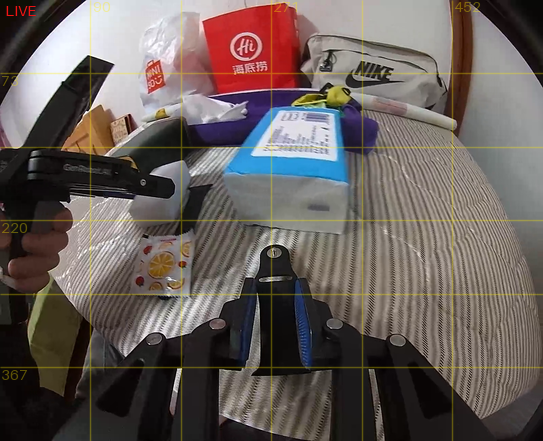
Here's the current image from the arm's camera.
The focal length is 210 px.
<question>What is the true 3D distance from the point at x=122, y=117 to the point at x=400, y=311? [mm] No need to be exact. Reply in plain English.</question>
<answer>The estimated distance from the point at x=400, y=311 to the point at x=122, y=117 is 1140 millimetres.</answer>
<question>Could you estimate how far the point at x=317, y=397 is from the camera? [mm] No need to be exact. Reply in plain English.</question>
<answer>The image puts the point at x=317, y=397 at a depth of 96 millimetres.</answer>
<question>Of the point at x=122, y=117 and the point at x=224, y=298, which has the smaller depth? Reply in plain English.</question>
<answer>Looking at the point at x=122, y=117 and the point at x=224, y=298, the camera sits closer to the point at x=224, y=298.</answer>
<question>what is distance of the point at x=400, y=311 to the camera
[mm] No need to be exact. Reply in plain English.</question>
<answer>The point at x=400, y=311 has a depth from the camera of 122 millimetres.</answer>
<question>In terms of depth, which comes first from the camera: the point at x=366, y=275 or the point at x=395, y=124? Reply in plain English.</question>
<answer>Of the point at x=366, y=275 and the point at x=395, y=124, the lower depth value goes to the point at x=366, y=275.</answer>
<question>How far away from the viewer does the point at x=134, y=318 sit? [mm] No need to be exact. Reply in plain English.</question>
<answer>The point at x=134, y=318 has a depth from the camera of 135 millimetres.</answer>
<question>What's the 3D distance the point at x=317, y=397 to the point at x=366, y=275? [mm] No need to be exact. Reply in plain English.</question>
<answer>A straight line from the point at x=317, y=397 to the point at x=366, y=275 would be 94 millimetres long.</answer>
